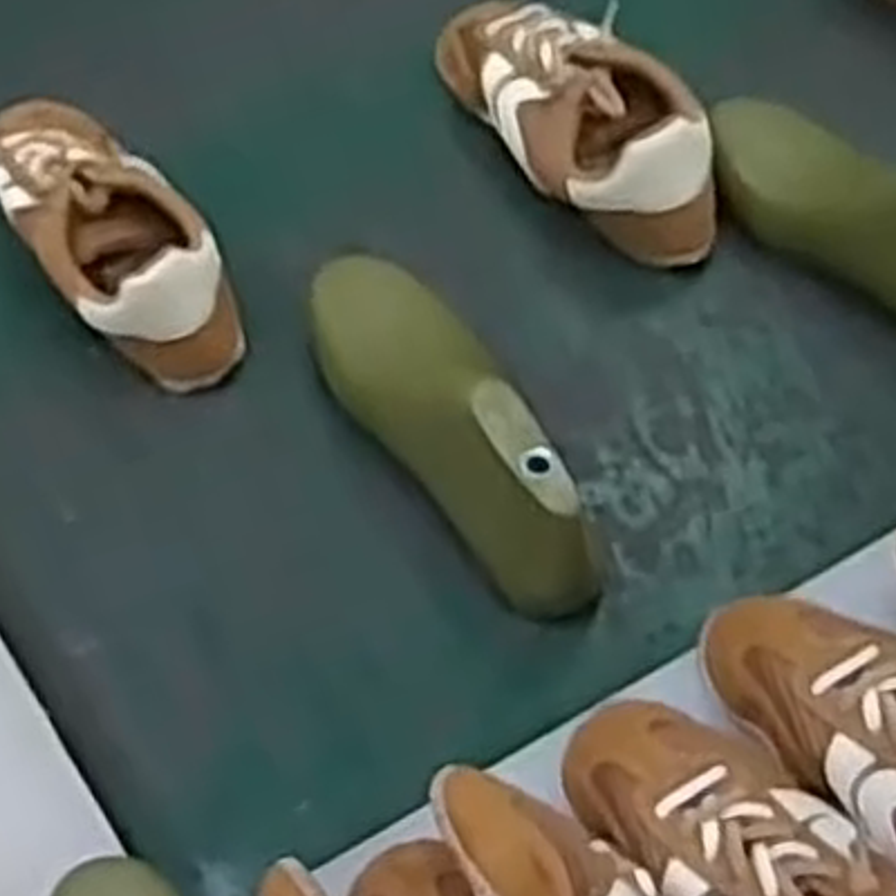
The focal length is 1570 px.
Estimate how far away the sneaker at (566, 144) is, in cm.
85.8
